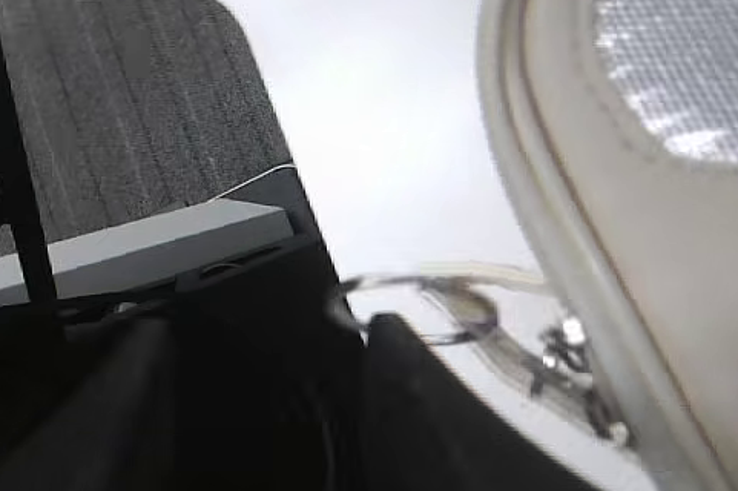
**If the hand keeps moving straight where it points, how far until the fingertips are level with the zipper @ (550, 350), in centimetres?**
That'd be 10.4 cm.

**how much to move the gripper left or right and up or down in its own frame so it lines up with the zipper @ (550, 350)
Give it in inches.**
Move the gripper 3.7 in to the right and 2.6 in down.

